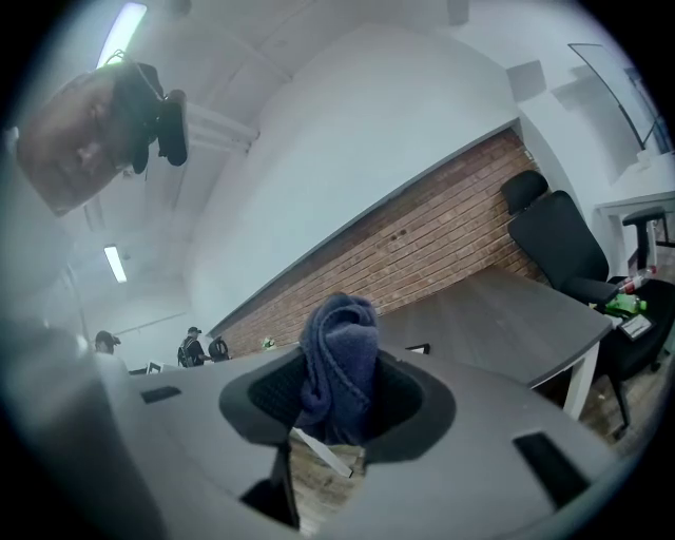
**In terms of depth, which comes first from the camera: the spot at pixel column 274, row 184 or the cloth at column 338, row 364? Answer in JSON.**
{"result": "cloth at column 338, row 364"}

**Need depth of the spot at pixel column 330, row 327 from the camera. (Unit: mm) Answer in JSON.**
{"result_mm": 100}

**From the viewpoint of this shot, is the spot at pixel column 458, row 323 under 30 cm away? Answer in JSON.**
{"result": false}

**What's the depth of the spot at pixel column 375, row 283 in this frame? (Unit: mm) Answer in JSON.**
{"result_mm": 1097}

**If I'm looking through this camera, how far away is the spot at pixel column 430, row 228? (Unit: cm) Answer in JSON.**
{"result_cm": 88.3}

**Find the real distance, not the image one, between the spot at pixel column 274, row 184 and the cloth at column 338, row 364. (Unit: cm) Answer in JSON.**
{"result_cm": 142.7}

